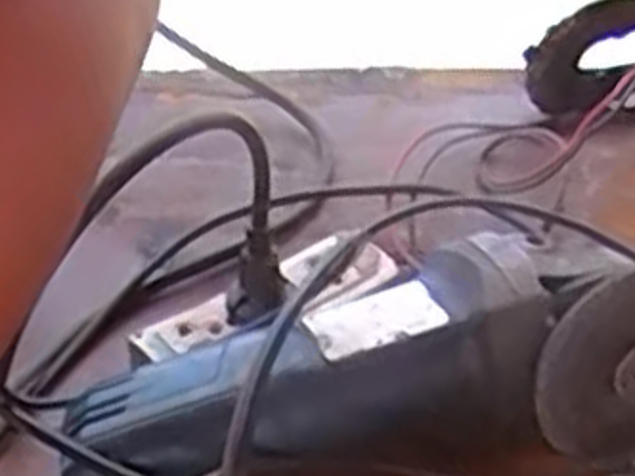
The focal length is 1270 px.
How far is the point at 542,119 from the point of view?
753 millimetres

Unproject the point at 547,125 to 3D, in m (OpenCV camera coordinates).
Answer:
(0.135, -0.066, 0.750)

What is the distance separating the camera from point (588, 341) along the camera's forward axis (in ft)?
1.678

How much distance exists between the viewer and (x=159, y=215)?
2.328 feet

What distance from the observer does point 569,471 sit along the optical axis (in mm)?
556

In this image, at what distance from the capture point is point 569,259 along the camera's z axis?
56.0cm

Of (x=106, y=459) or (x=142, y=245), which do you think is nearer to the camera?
(x=106, y=459)

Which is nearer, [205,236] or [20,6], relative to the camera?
[20,6]

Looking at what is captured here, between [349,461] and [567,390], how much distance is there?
0.097 metres

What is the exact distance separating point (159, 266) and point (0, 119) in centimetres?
37.5

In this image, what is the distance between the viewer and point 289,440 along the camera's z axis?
0.531 metres

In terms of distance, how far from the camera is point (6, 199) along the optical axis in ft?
0.956

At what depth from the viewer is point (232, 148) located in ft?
2.402

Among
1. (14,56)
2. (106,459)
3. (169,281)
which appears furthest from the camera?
(169,281)

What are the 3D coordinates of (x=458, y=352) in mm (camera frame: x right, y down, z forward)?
(60, 49, 540)

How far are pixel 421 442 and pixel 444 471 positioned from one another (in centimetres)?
1.6

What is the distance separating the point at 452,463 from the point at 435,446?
0.039 ft

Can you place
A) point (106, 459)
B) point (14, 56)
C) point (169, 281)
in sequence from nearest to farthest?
point (14, 56) → point (106, 459) → point (169, 281)

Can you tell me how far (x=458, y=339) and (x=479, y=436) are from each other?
0.051m

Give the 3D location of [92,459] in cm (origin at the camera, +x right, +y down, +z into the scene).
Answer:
(-8.9, 8.8, 49.8)

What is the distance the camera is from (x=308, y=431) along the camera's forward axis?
20.99 inches

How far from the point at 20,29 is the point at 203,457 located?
241 mm

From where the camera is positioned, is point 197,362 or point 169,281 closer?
point 197,362
